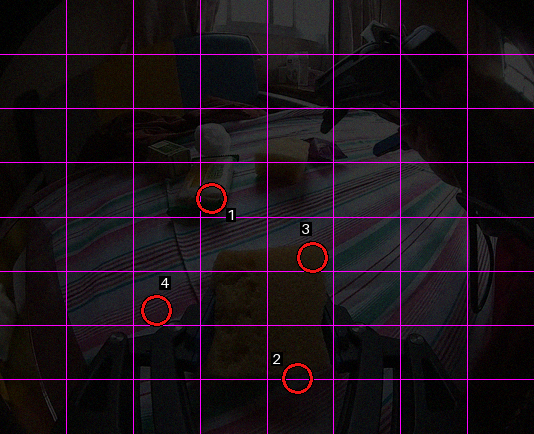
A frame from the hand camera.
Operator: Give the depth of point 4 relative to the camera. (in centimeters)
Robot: 11.3 centimetres
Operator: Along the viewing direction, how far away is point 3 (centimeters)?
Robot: 10.0 centimetres
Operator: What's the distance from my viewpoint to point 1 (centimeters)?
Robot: 17.4 centimetres
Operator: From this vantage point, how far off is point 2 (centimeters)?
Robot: 8.8 centimetres
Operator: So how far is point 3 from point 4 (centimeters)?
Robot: 10.2 centimetres
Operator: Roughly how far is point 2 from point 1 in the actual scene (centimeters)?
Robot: 15.2 centimetres
